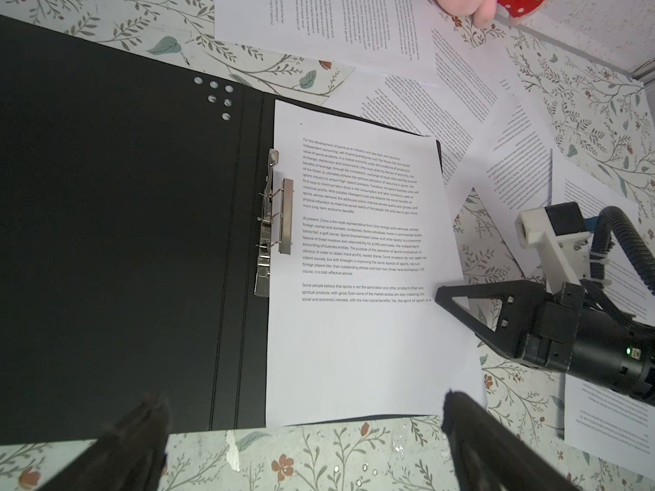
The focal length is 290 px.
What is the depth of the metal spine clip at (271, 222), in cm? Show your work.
True span ≈ 3.1 cm
Edge pixels: (258, 222), (291, 223)
Apparent span = √((291 - 258)² + (223 - 222)²) = 33 px
Depth = focal length × true span / apparent span = 290 × 3.1 / 33 = 27.2 cm
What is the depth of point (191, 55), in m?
0.292
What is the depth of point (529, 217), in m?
0.275
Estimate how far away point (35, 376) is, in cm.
20.5
